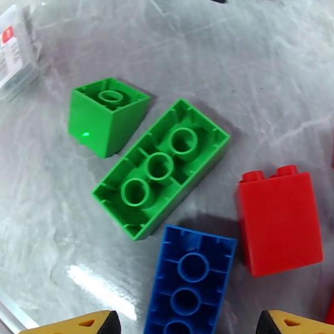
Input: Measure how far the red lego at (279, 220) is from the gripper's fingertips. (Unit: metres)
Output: Around 0.05 m.
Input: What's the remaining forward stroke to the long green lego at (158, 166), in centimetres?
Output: Around 6 cm.
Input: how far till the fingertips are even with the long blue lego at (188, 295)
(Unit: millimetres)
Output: Around 23 mm.
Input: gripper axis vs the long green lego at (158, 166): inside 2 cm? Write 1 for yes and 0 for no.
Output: 0
